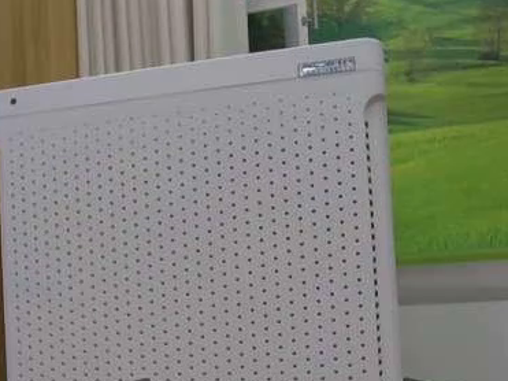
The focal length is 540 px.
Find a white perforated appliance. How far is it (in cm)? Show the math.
Pixel: (197, 224)
Endpoints: (3, 257), (392, 236)
Apparent size = √((392 − 3)² + (257 − 236)²) = 390 px
Real size ≈ 53.5 cm
Distance = focal length × real size / apparent size = 540 × 53.5 / 390 = 74.1 cm
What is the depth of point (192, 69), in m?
0.697
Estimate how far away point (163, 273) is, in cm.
70.8
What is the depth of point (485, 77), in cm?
109.3
